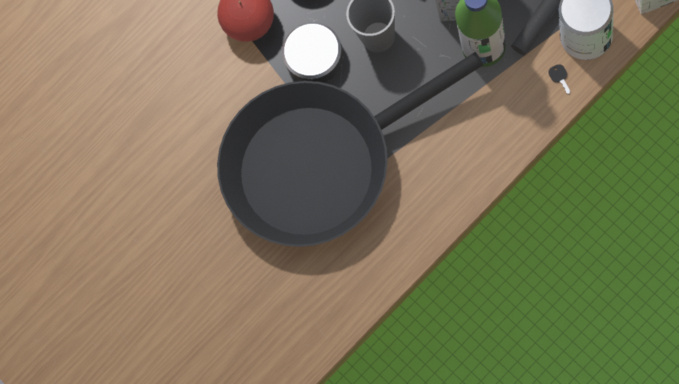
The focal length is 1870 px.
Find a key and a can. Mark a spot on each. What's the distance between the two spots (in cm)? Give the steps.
Key: at (559, 75), depth ≈ 262.4 cm
Can: at (586, 27), depth ≈ 252.4 cm
Difference in the image plane ≈ 6.4 cm
Depth difference = 262.4 − 252.4 = 10.0 cm
Distance = √(difference in the image plane² + depth difference²) = √(6.4² + 10.0²) = 11.9 cm
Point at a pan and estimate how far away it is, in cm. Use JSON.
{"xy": [312, 158], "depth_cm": 263.9}
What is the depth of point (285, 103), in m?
2.651
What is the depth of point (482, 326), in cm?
331.9
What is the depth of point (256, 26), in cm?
264.4
